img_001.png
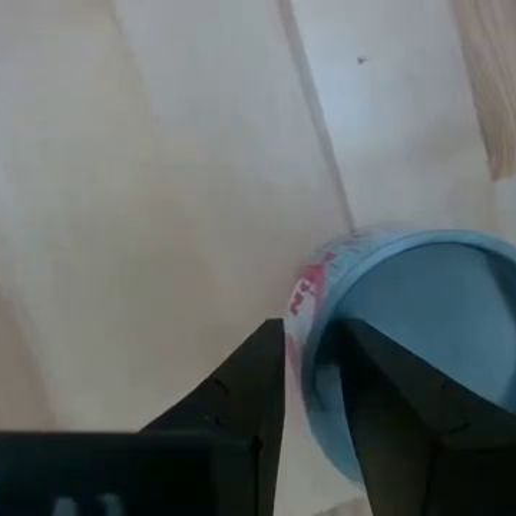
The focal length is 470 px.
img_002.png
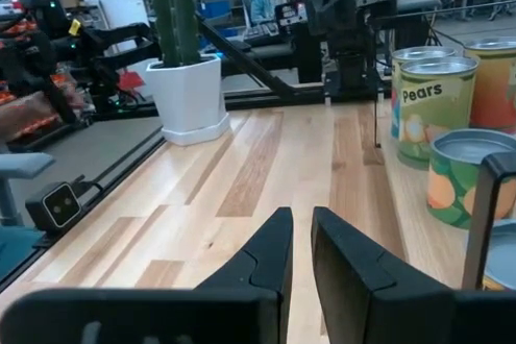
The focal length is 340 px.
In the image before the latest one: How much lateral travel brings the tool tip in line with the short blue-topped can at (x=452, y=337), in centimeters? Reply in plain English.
It's 3.5 cm to the right.
